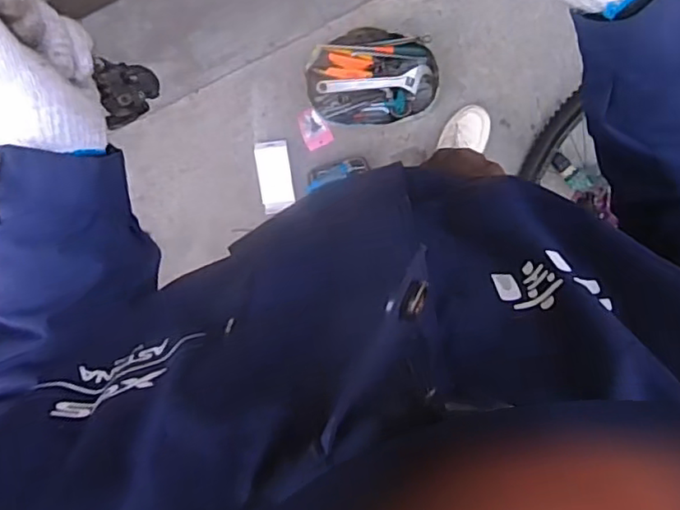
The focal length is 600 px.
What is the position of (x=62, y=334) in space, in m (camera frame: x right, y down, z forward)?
(-0.180, 0.051, 0.441)

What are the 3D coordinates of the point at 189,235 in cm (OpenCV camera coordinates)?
(-36.3, -5.4, 157.4)

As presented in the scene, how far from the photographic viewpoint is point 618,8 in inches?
12.00

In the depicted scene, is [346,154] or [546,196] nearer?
[546,196]

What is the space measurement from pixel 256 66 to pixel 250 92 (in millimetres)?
64

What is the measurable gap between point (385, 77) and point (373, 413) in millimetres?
1328

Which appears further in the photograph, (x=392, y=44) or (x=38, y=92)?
(x=392, y=44)

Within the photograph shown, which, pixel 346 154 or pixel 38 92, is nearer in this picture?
pixel 38 92

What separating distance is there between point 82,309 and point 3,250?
64mm

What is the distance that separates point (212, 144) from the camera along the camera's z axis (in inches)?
59.50

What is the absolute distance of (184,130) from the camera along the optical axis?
1.507 metres

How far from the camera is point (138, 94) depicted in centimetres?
51.7

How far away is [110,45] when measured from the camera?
4.962 ft

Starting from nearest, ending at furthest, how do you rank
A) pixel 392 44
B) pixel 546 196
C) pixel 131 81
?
pixel 546 196
pixel 131 81
pixel 392 44

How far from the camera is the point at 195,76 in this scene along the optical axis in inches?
58.40

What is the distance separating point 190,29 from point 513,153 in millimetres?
840

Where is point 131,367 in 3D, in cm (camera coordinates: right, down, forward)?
(-10.1, 5.4, 32.3)

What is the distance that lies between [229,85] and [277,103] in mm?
121

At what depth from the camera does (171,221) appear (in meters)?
1.567

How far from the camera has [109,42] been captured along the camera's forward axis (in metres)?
1.513

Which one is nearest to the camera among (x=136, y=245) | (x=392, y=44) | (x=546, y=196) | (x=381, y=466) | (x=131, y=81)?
(x=381, y=466)

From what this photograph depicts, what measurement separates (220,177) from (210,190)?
0.042m

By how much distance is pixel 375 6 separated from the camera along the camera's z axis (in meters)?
1.406
